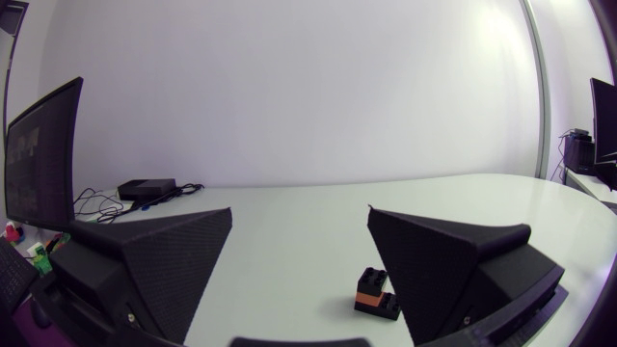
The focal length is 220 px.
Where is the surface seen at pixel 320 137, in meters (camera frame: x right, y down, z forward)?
(0.079, -0.069, 0.768)

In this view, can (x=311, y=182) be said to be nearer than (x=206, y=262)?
No

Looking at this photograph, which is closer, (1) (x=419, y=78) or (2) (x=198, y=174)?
(1) (x=419, y=78)

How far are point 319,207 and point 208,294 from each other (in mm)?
391

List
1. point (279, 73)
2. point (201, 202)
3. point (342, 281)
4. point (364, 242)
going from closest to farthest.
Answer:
point (342, 281), point (364, 242), point (201, 202), point (279, 73)

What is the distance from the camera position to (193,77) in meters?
0.72

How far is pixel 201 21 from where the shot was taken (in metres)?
0.67

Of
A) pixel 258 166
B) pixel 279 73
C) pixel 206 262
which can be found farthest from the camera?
pixel 258 166

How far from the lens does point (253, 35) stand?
69.0 cm

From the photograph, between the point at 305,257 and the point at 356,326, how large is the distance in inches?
7.05

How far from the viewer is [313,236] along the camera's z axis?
1.472ft

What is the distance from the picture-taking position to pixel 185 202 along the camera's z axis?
0.66 m

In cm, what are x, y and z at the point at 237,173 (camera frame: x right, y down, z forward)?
(-22.9, 6.5, 80.6)

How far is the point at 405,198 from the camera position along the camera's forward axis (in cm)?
60.8

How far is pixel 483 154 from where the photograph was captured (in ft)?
2.49

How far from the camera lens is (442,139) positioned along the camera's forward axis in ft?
2.48

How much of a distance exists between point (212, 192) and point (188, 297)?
2.496 ft

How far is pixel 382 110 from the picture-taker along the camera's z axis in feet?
2.43

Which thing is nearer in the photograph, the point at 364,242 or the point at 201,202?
the point at 364,242

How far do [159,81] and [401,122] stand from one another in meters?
0.97

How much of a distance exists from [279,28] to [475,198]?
2.873ft

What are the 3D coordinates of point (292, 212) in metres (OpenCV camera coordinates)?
(-0.015, 0.150, 0.580)

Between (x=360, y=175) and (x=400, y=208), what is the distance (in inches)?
10.67
